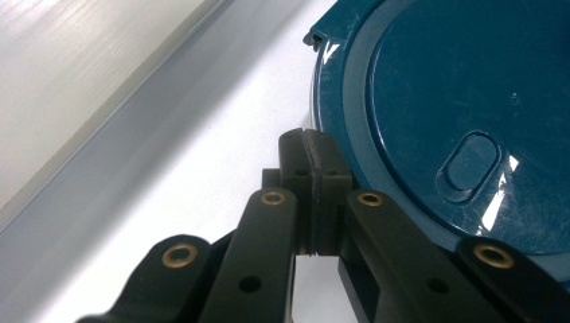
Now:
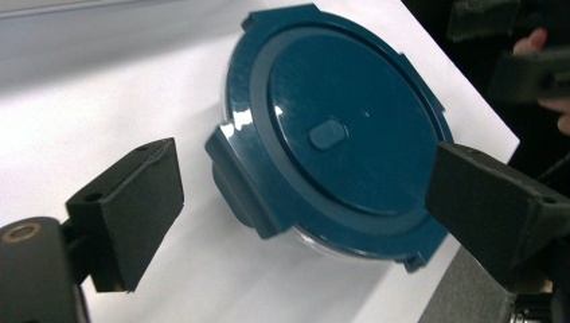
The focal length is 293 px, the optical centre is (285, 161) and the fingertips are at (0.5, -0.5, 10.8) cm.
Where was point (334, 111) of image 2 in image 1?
[472, 116]
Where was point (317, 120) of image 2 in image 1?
[453, 146]
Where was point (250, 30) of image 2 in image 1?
[325, 48]
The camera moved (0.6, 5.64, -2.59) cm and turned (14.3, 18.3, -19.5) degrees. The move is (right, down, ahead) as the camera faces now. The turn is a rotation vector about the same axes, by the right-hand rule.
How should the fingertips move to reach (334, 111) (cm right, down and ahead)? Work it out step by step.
Same point in image 1: (472, 116)
Lens distortion: small
Without the rotation = (472, 116) rotated by (-14.3, -18.3, 19.5) degrees = (354, 233)
Shift in y = 233 - 111 = 122 px
Pixels from centre = 233 - 161 = 72 px
Depth = (focal length * move down - pixels from centre * move ahead) / shift = (293 * 5.64 - 72 * (-2.59)) / 122 = (1652.52 - (-186.48)) / 122 = 1839 / 122 = 15.1 cm
Right of the camera = (x - centre x) * depth / focal length = (334 - 285) * 15.1 / 293 = 2.5 cm
Down from the camera = (y - centre y) * depth / focal length = (111 - 161) * 15.1 / 293 = -2.6 cm
From the fingertips = (right, down, depth) - fingertips = (2.5, -2.6, 15.1) - (0.5, -0.5, 10.8) = (2.0, -2.1, 4.3) cm
Between the fingers? no
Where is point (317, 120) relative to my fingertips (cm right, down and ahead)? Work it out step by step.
Same point in image 1: (453, 146)
Lens distortion: small
Without the rotation = (453, 146) rotated by (-14.3, -18.3, 19.5) degrees = (334, 255)
Shift in y = 255 - 120 = 135 px
Pixels from centre = 255 - 161 = 94 px
Depth = (focal length * move down - pixels from centre * move ahead) / shift = (293 * 5.64 - 94 * (-2.59)) / 135 = (1652.52 - (-243.46)) / 135 = 1895.98 / 135 = 14.0 cm
Right of the camera = (x - centre x) * depth / focal length = (317 - 285) * 14.0 / 293 = 1.5 cm
Down from the camera = (y - centre y) * depth / focal length = (120 - 161) * 14.0 / 293 = -2.0 cm
From the fingertips = (right, down, depth) - fingertips = (1.5, -2.0, 14.0) - (0.5, -0.5, 10.8) = (1.0, -1.5, 3.2) cm
Between the fingers? no
